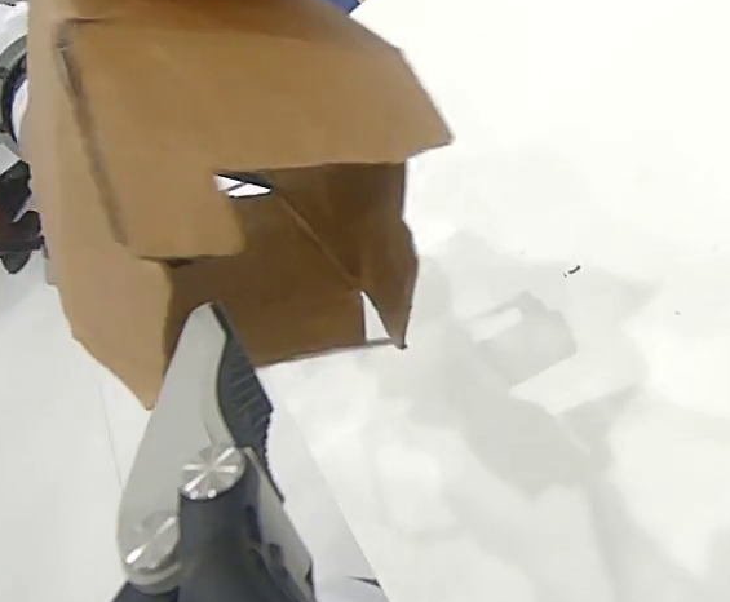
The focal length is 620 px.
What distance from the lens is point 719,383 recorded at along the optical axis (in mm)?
301

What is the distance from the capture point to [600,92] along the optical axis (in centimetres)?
44.5

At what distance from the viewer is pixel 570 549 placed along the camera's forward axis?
1.018 ft

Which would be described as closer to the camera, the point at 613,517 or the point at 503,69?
the point at 613,517

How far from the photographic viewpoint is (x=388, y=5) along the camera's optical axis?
2.219 ft

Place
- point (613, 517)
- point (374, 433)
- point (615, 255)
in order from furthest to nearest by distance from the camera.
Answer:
point (374, 433)
point (615, 255)
point (613, 517)

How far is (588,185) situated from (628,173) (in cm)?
2.9

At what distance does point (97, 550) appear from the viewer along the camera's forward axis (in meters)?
1.503

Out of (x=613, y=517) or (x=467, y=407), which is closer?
(x=613, y=517)

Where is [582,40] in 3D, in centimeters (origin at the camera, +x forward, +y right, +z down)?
(48.4, 18.2, -22.2)

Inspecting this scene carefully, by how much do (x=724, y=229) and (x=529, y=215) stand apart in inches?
5.36

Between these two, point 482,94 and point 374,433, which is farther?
point 482,94

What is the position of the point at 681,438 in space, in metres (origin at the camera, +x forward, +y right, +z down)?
(0.301, 0.165, 0.073)

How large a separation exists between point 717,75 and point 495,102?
181mm

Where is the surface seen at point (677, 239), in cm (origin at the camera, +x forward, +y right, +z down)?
(35.2, 19.4, -3.9)

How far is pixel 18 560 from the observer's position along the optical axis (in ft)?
5.540

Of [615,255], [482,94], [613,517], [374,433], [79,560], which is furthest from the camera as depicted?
[79,560]

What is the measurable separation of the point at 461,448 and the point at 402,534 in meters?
0.059

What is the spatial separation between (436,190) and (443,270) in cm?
8.0

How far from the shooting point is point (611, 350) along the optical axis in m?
0.346

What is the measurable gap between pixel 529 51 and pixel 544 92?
2.39 inches

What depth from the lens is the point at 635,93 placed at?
1.398 feet

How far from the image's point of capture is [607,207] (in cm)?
39.3
